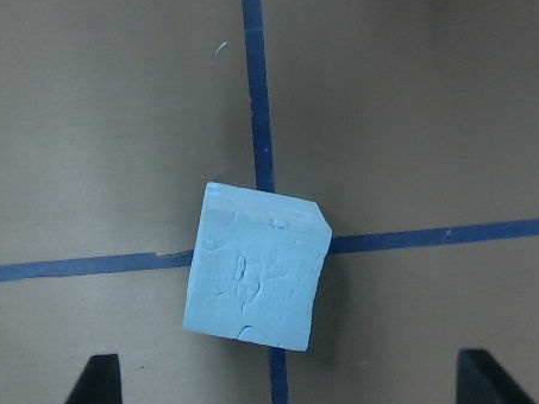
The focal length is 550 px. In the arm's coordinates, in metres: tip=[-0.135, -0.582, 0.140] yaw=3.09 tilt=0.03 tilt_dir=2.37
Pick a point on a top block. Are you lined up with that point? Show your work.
Top block: pixel (261, 246)
Where the gripper would land: (266, 266)
Error right in the image ≈ -0.002 m
Error up in the image ≈ 0.010 m
Image right, in the arm's axes = (cos(yaw), sin(yaw)) = (cos(3.09), sin(3.09)) = (-0.999, 0.052)
Image up, in the arm's axes = (-sin(yaw), cos(yaw)) = (-0.052, -0.999)
Move = error right × image right + error up × image up = -0.002 × (-0.999, 0.052) + 0.010 × (-0.052, -0.999) = (0.001, -0.010) m
New position = tip + move = (-0.135, -0.582) + (0.001, -0.010) = (-0.134, -0.592) m
Distance to move = √(0.001² + (-0.010)²) = 0.010 m
Lined up (within 0.02 m)? 0.010 < 0.02, so yes
